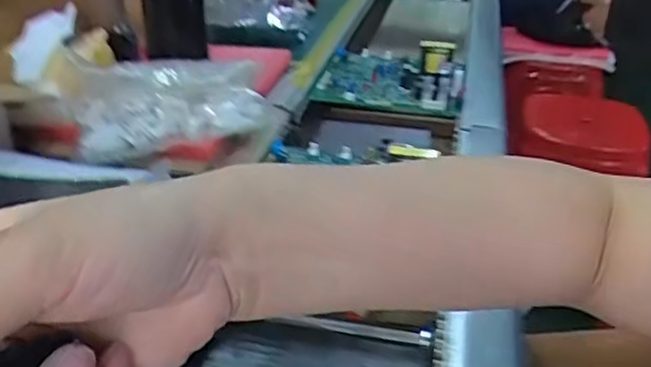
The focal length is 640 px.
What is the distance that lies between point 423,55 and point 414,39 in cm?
87.6

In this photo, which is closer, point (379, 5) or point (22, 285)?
point (22, 285)

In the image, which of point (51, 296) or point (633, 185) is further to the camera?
point (633, 185)

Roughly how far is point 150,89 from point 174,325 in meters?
0.44

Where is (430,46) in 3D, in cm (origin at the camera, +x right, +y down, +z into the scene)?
(14.2, -18.4, 86.0)

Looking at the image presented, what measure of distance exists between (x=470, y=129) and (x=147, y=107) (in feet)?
1.14

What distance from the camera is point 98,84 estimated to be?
0.60 m

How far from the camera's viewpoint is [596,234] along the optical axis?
0.29 meters

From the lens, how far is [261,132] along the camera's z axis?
657 millimetres

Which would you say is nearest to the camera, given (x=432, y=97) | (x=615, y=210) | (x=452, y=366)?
(x=615, y=210)

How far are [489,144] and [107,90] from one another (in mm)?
412

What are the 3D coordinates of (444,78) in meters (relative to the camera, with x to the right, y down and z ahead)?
(0.150, -0.132, 0.797)

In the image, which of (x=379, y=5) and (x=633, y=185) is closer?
(x=633, y=185)

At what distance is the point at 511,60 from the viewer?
2.15 m

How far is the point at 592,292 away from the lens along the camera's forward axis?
0.30 metres

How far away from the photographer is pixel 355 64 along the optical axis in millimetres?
918

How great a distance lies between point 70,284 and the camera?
155 mm

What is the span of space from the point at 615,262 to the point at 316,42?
75.2cm

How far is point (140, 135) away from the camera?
0.59m

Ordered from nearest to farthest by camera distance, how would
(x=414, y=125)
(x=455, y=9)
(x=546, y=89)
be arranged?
(x=414, y=125) < (x=455, y=9) < (x=546, y=89)

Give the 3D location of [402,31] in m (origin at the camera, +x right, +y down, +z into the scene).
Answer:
(0.208, -0.408, 1.710)

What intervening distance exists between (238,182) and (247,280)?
0.03m

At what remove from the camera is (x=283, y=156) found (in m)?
0.65
